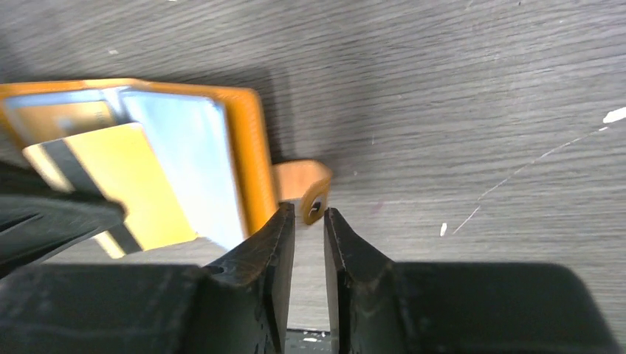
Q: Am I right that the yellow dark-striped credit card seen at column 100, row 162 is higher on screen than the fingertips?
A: yes
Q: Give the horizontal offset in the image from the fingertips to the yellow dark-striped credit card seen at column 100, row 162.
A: 10.2 centimetres left
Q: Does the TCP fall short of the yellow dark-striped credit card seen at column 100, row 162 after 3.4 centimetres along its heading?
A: no
